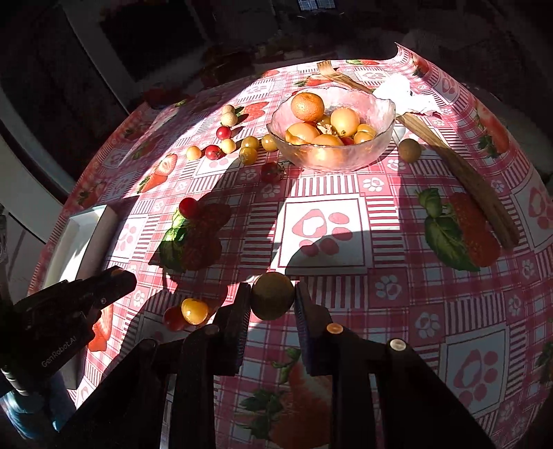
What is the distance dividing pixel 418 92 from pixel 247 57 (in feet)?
11.907

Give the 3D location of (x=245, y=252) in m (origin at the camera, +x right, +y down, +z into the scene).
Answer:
(-0.021, 0.014, 0.177)

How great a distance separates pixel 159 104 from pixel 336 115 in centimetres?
224.4

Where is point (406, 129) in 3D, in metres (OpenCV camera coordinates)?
(0.169, -0.133, 0.201)

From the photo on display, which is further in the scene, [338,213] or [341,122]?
[341,122]

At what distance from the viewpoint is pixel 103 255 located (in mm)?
242

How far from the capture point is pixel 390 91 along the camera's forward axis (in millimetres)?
196

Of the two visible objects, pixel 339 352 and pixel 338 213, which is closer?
pixel 339 352

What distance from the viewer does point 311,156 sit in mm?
160

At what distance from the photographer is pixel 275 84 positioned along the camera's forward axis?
1.231ft

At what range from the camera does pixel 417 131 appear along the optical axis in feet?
0.608

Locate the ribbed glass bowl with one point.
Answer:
(332, 155)

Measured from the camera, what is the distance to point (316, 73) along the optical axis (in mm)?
368

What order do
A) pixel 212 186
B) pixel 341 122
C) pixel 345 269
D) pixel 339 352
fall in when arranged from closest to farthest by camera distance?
pixel 339 352 → pixel 345 269 → pixel 341 122 → pixel 212 186

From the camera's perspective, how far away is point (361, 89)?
26.5cm

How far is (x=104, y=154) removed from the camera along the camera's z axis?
1.366 ft

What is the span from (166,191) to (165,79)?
9.310ft

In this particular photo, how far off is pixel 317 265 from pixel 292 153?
0.094 metres
